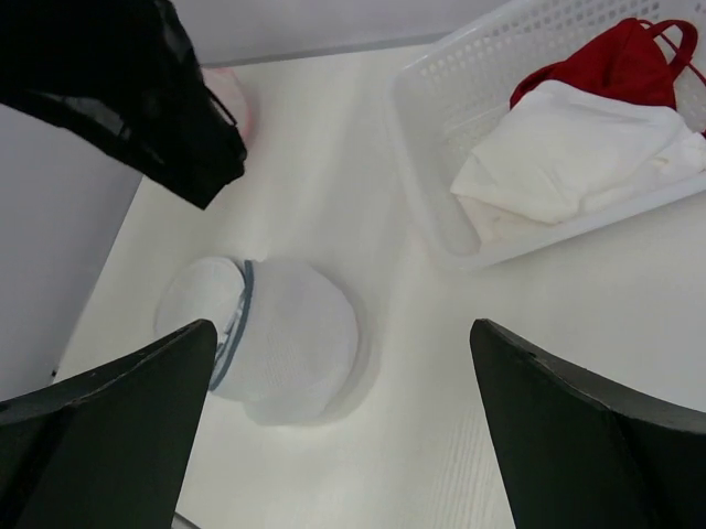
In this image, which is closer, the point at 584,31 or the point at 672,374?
the point at 672,374

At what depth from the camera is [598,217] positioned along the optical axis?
340 millimetres

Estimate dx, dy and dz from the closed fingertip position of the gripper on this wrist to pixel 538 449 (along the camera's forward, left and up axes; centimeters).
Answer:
(-5.1, -4.6, -2.1)

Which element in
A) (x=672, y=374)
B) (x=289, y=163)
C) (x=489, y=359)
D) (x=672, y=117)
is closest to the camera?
(x=489, y=359)

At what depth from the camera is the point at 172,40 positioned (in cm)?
28.0

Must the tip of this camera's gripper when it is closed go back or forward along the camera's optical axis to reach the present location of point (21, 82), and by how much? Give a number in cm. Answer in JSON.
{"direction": "forward", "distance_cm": 8.7}

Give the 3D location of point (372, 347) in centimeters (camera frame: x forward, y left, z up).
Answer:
(49.6, -2.2, -9.1)

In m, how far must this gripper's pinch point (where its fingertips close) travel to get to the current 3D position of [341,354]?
0.329

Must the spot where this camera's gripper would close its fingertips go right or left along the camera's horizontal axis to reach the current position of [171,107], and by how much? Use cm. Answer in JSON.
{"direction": "left", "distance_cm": 11.9}

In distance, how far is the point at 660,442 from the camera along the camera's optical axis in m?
0.060

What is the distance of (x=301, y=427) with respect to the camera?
50.1 centimetres

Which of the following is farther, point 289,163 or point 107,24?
point 289,163

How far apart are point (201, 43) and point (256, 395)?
70.2 centimetres

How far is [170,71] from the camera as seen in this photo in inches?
11.07

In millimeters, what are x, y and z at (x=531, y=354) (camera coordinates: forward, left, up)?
(110, -45, -22)

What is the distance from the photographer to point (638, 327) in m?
0.388

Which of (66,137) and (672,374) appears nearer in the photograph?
(672,374)

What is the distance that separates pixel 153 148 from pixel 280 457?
369 millimetres

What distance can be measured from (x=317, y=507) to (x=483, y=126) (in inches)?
18.74

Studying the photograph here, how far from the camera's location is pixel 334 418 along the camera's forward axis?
19.20 inches

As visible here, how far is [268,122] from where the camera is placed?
2.335 feet

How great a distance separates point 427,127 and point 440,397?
1.023ft

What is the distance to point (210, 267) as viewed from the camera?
0.656 m

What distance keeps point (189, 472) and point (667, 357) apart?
0.547m

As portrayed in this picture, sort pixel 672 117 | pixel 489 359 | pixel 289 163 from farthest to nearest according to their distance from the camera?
1. pixel 289 163
2. pixel 672 117
3. pixel 489 359

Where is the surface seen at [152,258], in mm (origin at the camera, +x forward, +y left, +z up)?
(725, 337, 17)

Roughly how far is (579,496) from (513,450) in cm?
3.3
